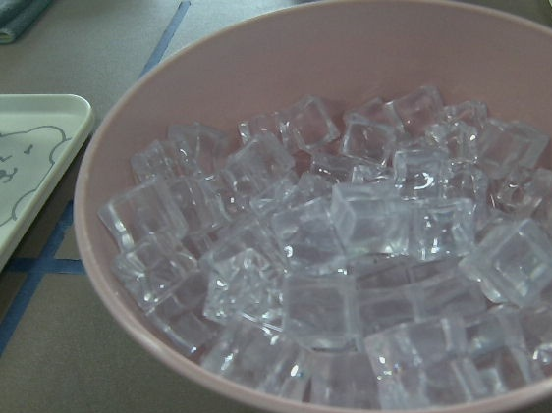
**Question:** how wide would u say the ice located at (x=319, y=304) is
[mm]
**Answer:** 23

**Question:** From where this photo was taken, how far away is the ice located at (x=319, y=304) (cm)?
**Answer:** 14.7

